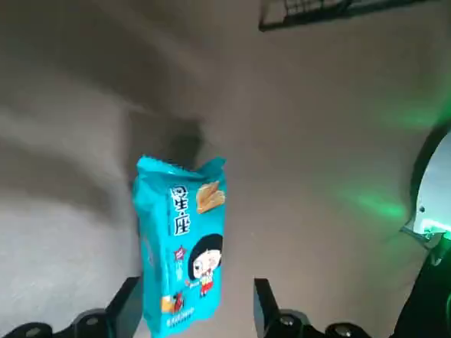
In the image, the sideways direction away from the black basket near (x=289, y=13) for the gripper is left.
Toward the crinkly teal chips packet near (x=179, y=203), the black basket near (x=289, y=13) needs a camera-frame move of 7 cm to the left, 13 cm down and 5 cm back.
